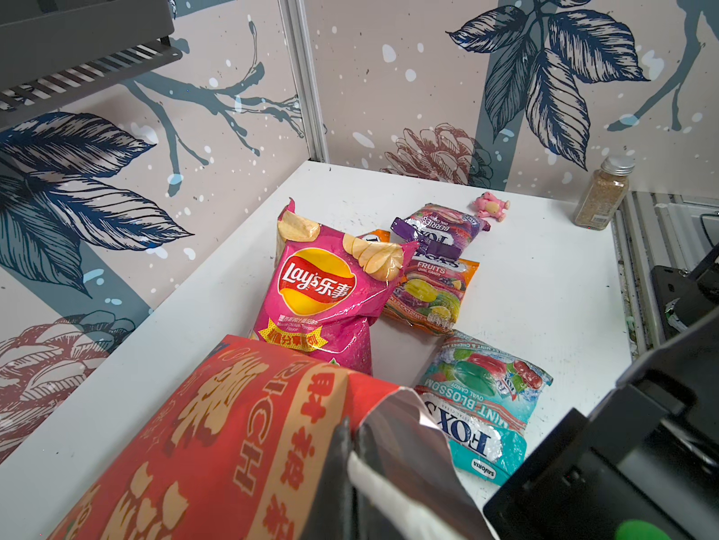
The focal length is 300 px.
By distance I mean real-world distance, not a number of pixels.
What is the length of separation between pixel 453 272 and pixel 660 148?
45.5cm

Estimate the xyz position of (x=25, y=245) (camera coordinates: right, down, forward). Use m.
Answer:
(-0.427, -0.030, 0.374)

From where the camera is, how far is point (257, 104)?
0.66 m

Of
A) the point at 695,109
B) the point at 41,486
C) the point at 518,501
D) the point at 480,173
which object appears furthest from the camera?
the point at 480,173

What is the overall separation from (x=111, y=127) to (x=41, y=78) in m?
0.21

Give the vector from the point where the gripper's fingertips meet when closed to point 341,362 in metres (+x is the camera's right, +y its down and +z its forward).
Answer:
(-0.018, 0.054, 0.269)

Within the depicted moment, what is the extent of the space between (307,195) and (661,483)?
700 millimetres

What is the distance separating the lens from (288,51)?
2.290 ft

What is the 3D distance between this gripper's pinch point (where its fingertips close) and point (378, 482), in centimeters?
2.9

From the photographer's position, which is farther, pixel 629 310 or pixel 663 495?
pixel 629 310

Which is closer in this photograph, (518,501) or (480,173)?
(518,501)

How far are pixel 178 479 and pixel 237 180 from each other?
0.62 metres

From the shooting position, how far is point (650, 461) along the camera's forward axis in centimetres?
10.4

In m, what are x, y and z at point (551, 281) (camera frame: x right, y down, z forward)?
(0.312, 0.016, 0.503)

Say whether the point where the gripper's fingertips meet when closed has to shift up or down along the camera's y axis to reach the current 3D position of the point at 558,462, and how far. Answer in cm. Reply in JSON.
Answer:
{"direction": "down", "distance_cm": 1.9}

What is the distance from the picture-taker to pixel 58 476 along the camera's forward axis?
36.7cm

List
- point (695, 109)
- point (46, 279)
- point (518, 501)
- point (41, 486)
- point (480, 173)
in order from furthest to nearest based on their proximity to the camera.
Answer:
point (480, 173)
point (695, 109)
point (46, 279)
point (41, 486)
point (518, 501)

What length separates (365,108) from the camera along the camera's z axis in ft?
2.42

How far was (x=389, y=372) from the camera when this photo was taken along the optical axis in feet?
1.39

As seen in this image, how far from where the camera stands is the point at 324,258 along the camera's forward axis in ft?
1.25

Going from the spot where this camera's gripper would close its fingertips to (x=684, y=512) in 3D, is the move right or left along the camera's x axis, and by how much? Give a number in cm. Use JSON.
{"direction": "right", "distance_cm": 10.3}

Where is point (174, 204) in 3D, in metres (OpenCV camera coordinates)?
(-0.340, -0.112, 0.543)

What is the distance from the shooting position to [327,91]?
75.3 centimetres

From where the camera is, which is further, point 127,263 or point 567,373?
point 127,263

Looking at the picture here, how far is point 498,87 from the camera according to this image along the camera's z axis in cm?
59.3

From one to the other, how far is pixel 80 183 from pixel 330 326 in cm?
39.8

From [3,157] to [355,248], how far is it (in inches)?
16.70
